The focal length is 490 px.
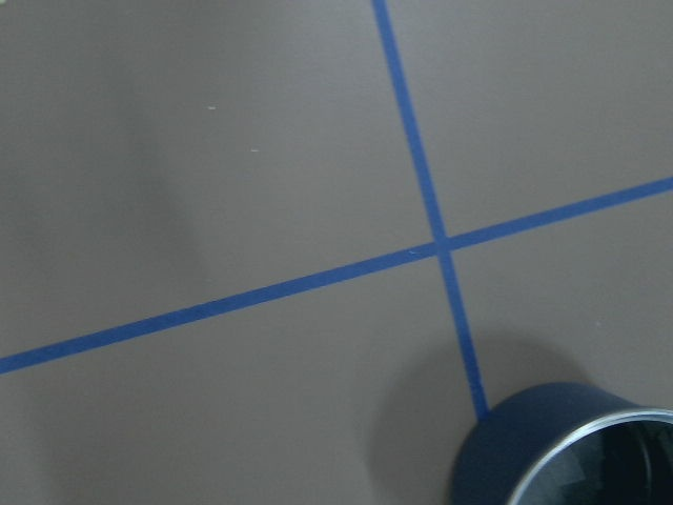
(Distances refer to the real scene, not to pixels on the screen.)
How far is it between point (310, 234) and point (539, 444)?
7.58 inches

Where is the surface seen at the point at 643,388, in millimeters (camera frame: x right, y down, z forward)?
(234, 102, 371)

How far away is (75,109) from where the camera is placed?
0.320 m

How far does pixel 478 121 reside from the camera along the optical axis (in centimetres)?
35.4

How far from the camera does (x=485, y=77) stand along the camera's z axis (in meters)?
0.354

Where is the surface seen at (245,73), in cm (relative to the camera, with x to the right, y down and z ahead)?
(-6.2, -12.4, 33.3)

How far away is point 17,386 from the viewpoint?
31.6cm

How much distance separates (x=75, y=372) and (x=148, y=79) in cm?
20.0

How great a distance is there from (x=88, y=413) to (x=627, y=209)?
1.348ft

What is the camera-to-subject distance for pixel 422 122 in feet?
1.144

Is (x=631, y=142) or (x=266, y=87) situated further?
(x=631, y=142)

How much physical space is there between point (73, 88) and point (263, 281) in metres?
0.178

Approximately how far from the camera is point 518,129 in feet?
1.174

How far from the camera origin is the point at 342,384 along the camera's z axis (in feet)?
1.124

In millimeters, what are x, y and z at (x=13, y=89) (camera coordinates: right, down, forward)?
(-210, -107, 315)

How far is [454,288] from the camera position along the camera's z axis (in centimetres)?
35.3

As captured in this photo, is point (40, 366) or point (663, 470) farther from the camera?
point (663, 470)

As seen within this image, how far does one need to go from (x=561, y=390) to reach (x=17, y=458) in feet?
1.205

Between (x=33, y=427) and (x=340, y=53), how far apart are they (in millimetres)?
325

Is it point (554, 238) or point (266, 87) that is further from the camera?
point (554, 238)

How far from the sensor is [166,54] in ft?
1.072
